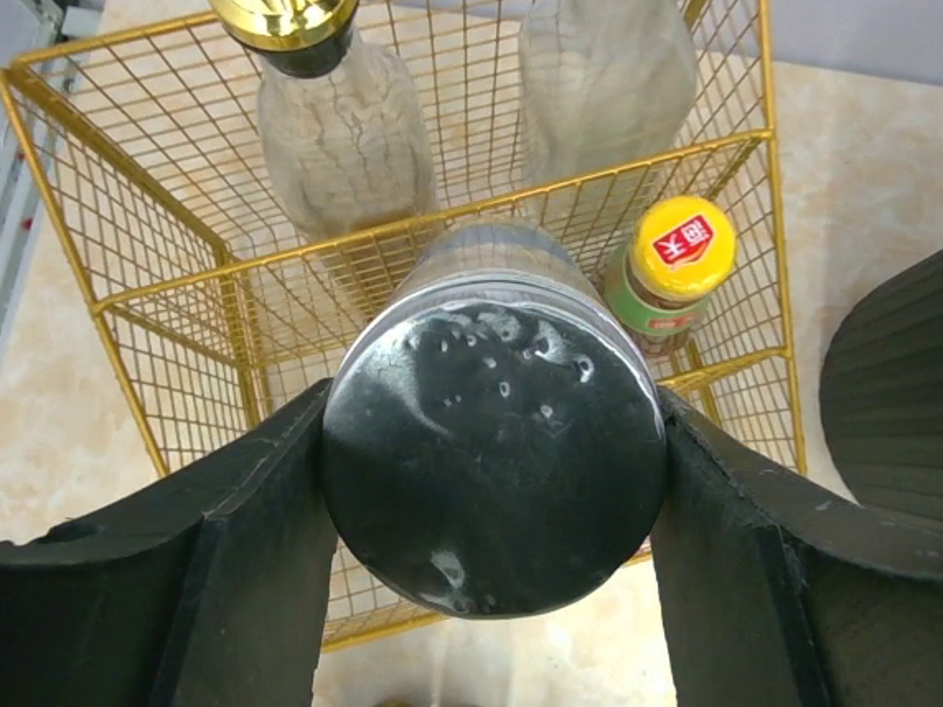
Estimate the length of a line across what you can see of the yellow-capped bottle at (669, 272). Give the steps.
True span ≈ 3.0 cm
Edges: (627, 245), (707, 297)
Span in pixels = √((707 − 627)² + (297 − 245)²) = 95 px
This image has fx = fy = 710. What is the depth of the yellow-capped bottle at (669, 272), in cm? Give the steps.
Distance from the camera = focal length × true span ÷ span in pixels = 710 × 3.0 ÷ 95 = 22.4 cm
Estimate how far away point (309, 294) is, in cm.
44.8
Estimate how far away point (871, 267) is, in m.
0.460
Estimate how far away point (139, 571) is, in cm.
6.2
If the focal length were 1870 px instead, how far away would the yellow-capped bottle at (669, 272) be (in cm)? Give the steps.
Distance from the camera = focal length × true span ÷ span in pixels = 1870 × 3.0 ÷ 95 = 59.1 cm
